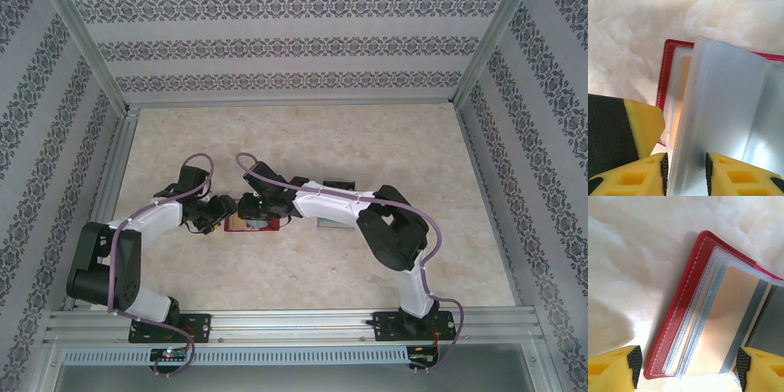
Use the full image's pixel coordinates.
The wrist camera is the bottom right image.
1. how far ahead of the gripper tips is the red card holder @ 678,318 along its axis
Close to 1.9 cm.
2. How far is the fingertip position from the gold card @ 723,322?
My estimate: 3.9 cm.
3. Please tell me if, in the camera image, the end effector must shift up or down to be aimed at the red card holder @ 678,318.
Up, in its own frame.
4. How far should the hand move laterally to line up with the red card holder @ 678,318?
That's 0.7 cm to the left.
